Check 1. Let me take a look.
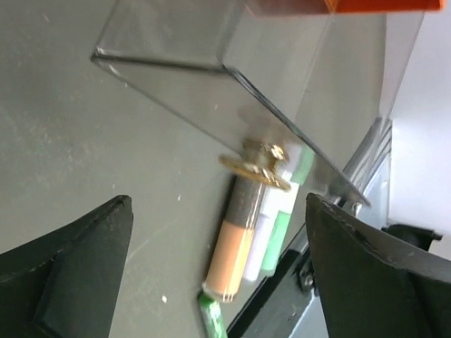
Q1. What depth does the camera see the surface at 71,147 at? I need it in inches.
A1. 8.1 inches

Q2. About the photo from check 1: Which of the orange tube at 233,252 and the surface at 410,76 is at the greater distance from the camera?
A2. the surface at 410,76

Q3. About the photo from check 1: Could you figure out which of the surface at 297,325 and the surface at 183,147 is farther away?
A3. the surface at 297,325

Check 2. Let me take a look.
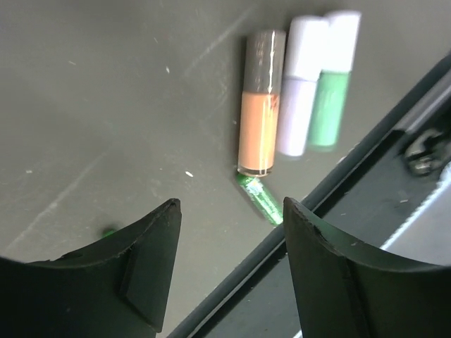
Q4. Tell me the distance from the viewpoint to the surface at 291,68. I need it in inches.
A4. 8.9 inches

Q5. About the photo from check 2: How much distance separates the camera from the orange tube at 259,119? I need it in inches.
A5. 8.9 inches

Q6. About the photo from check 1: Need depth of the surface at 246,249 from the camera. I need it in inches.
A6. 13.3 inches

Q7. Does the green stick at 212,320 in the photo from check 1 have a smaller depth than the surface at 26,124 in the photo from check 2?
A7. nope

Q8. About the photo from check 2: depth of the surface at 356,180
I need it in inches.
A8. 12.9 inches

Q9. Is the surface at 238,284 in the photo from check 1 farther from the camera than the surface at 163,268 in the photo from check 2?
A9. yep

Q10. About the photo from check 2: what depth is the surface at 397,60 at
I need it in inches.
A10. 11.3 inches

